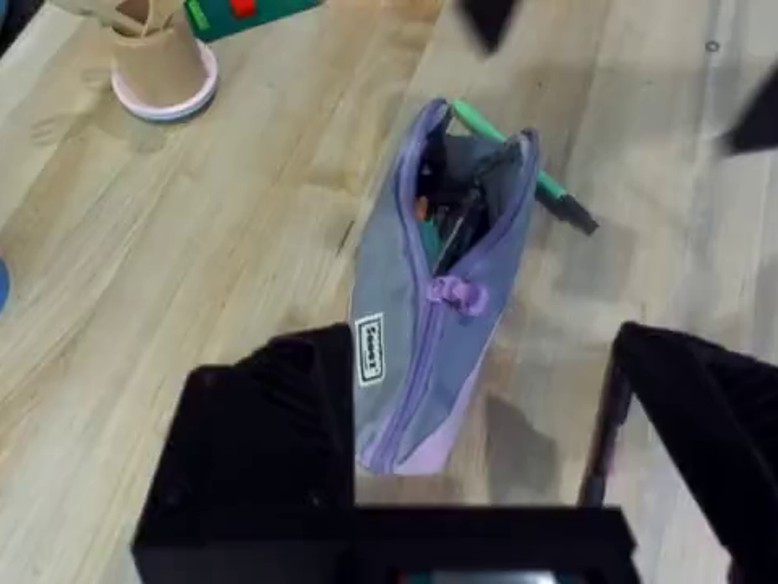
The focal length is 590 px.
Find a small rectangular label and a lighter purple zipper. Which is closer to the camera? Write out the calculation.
Small rectangular label: at (371, 323), depth: about 33.7 cm
Lighter purple zipper: at (428, 310), depth: about 30.2 cm
Depths: 30.2 < 33.7
Closer to the camera: lighter purple zipper
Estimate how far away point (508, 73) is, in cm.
48.0
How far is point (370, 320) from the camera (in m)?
0.339
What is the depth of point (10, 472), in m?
0.356
